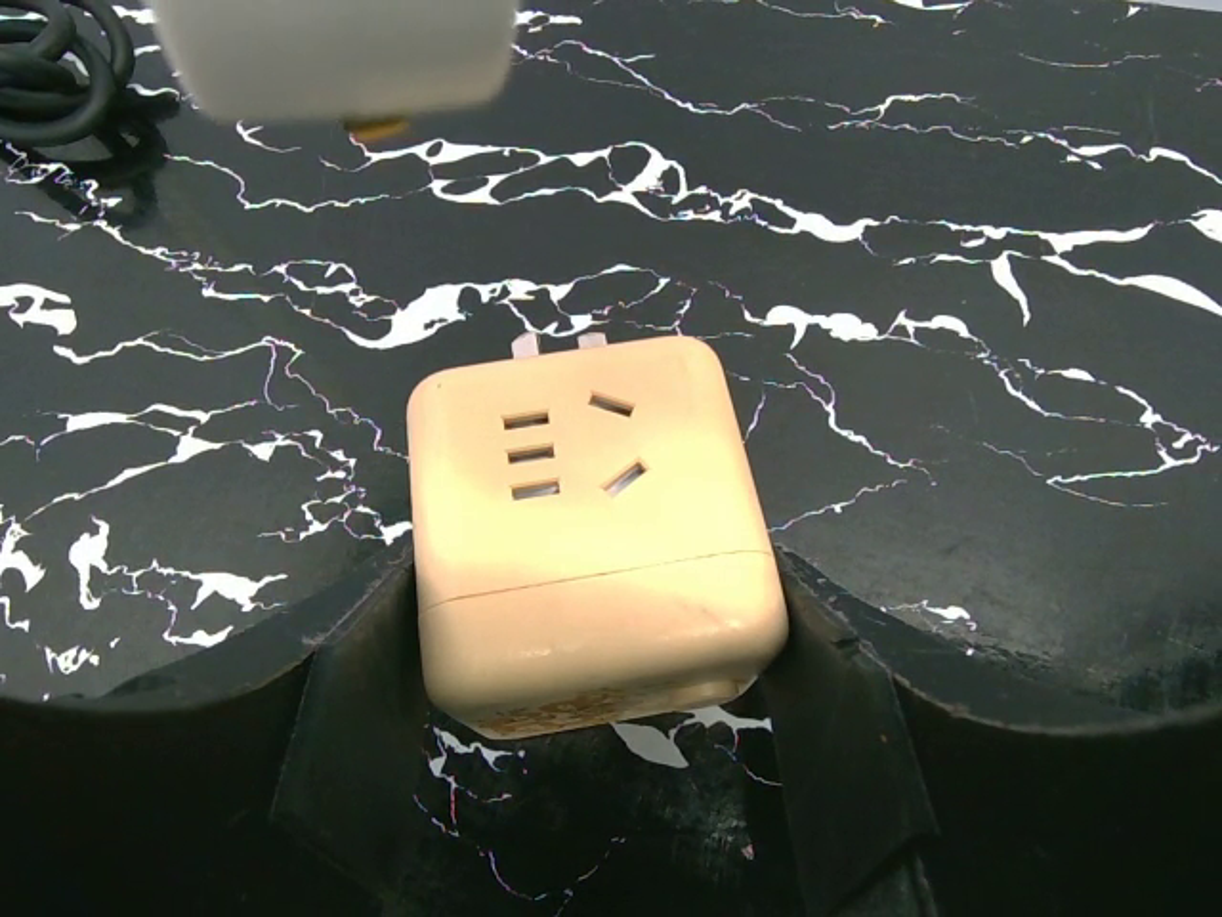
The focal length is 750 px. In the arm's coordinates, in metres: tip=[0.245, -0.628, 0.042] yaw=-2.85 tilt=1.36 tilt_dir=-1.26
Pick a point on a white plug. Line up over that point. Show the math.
White plug: at (252, 58)
Going straight down, the gripper lands at: (604, 562)
Offset right in the image: about -0.128 m
Offset up in the image: about 0.195 m
Image right, in the arm's axes = (cos(yaw), sin(yaw)) = (cos(-2.85), sin(-2.85)) = (-0.958, -0.287)
Image up, in the arm's axes = (-sin(yaw), cos(yaw)) = (0.287, -0.958)
Move = offset right * image right + offset up * image up = -0.128 * (-0.958, -0.287) + 0.195 * (0.287, -0.958) = (0.179, -0.150) m
Target = tip + move = (0.245, -0.628) + (0.179, -0.150) = (0.424, -0.778) m
Distance to move = sqrt(0.179^2 + (-0.150)^2) = 0.234 m
Lined up before moving (within 0.02 m)? 0.234 >= 0.02, so no
